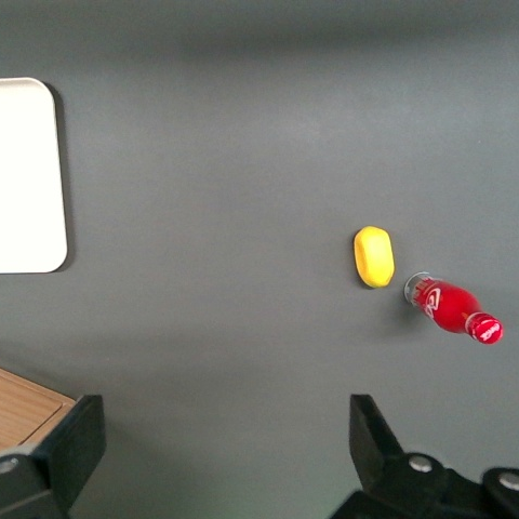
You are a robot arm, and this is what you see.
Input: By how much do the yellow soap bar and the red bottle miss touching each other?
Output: 1.4 in
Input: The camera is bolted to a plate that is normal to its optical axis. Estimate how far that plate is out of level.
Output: 7°
